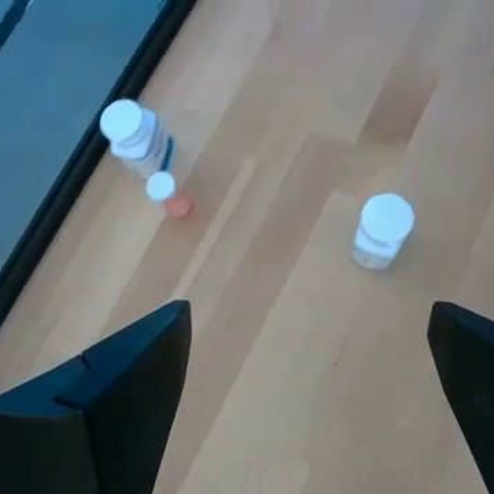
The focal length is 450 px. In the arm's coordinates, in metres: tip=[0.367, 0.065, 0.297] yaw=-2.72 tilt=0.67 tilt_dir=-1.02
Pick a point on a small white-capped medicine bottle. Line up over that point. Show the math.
Small white-capped medicine bottle: pixel (142, 142)
Spot straight below the gripper: (317, 378)
Offset right in the image ≈ -0.150 m
Offset up in the image ≈ 0.204 m
Image right, in the arm's axes = (cos(yaw), sin(yaw)) = (cos(-2.72), sin(-2.72)) = (-0.912, -0.409)
Image up, in the arm's axes = (-sin(yaw), cos(yaw)) = (0.409, -0.912)
Move = offset right * image right + offset up * image up = -0.150 * (-0.912, -0.409) + 0.204 * (0.409, -0.912) = (0.220, -0.125) m
Target = tip + move = (0.367, 0.065) + (0.220, -0.125) = (0.587, -0.060) m
Distance to move = sqrt(0.220^2 + (-0.125)^2) = 0.253 m
Lined up before moving (within 0.02 m)? 0.253 >= 0.02, so no
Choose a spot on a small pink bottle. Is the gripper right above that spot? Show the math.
Small pink bottle: pixel (162, 192)
Spot straight below the gripper: (317, 378)
Offset right in the image ≈ -0.130 m
Offset up in the image ≈ 0.156 m
Image right, in the arm's axes = (cos(yaw), sin(yaw)) = (cos(-2.72), sin(-2.72)) = (-0.912, -0.409)
Image up, in the arm's axes = (-sin(yaw), cos(yaw)) = (0.409, -0.912)
Move = offset right * image right + offset up * image up = -0.130 * (-0.912, -0.409) + 0.156 * (0.409, -0.912) = (0.182, -0.089) m
Target = tip + move = (0.367, 0.065) + (0.182, -0.089) = (0.549, -0.024) m
Distance to move = sqrt(0.182^2 + (-0.089)^2) = 0.203 m
Lined up (within 0.02 m)? 0.203 >= 0.02, so no
